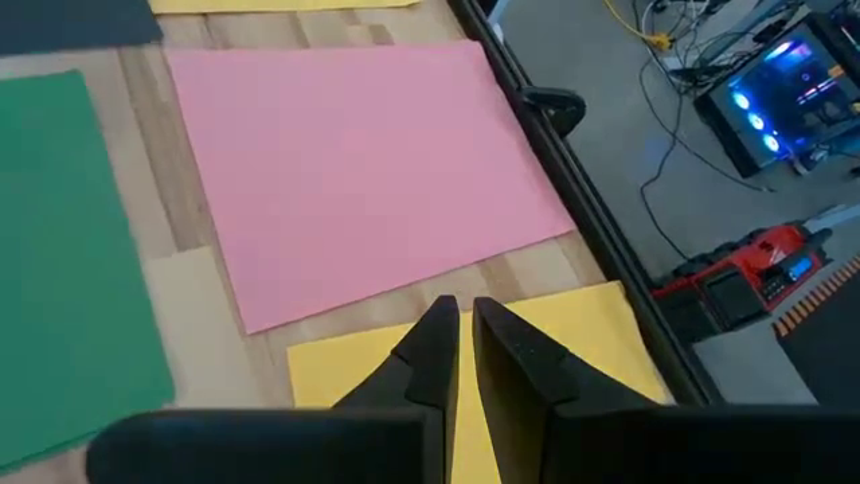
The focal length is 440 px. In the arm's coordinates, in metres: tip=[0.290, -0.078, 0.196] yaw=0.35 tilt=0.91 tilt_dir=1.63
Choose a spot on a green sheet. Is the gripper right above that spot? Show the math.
Green sheet: at (85, 374)
Spot straight below the gripper: (330, 416)
Gap right in the image: about -0.137 m
Gap up in the image: about 0.014 m
Image right, in the arm's axes = (cos(yaw), sin(yaw)) = (cos(0.35), sin(0.35)) = (0.939, 0.343)
Image up, in the arm's axes = (-sin(yaw), cos(yaw)) = (-0.343, 0.939)
Move = gap right * image right + gap up * image up = -0.137 * (0.939, 0.343) + 0.014 * (-0.343, 0.939) = (-0.133, -0.034) m
Goal = tip + move = (0.290, -0.078) + (-0.133, -0.034) = (0.157, -0.112) m
Distance to move = sqrt((-0.133)^2 + (-0.034)^2) = 0.137 m
Lined up (within 0.02 m)? 0.137 >= 0.02, so no
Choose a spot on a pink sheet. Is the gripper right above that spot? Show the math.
Pink sheet: at (378, 183)
Spot straight below the gripper: (330, 416)
Gap right in the image: about 0.018 m
Gap up in the image: about 0.180 m
Image right, in the arm's axes = (cos(yaw), sin(yaw)) = (cos(0.35), sin(0.35)) = (0.939, 0.343)
Image up, in the arm's axes = (-sin(yaw), cos(yaw)) = (-0.343, 0.939)
Move = gap right * image right + gap up * image up = 0.018 * (0.939, 0.343) + 0.180 * (-0.343, 0.939) = (-0.045, 0.175) m
Goal = tip + move = (0.290, -0.078) + (-0.045, 0.175) = (0.245, 0.097) m
Distance to move = sqrt((-0.045)^2 + 0.175^2) = 0.181 m
Lined up (within 0.02 m)? 0.181 >= 0.02, so no
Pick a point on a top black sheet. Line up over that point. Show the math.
Top black sheet: at (46, 26)
Spot straight below the gripper: (330, 416)
Gap right in the image: about -0.232 m
Gap up in the image: about 0.248 m
Image right, in the arm's axes = (cos(yaw), sin(yaw)) = (cos(0.35), sin(0.35)) = (0.939, 0.343)
Image up, in the arm's axes = (-sin(yaw), cos(yaw)) = (-0.343, 0.939)
Move = gap right * image right + gap up * image up = -0.232 * (0.939, 0.343) + 0.248 * (-0.343, 0.939) = (-0.303, 0.153) m
Goal = tip + move = (0.290, -0.078) + (-0.303, 0.153) = (-0.013, 0.075) m
Distance to move = sqrt((-0.303)^2 + 0.153^2) = 0.339 m
Lined up to begin with (within 0.02 m)? 0.339 >= 0.02, so no
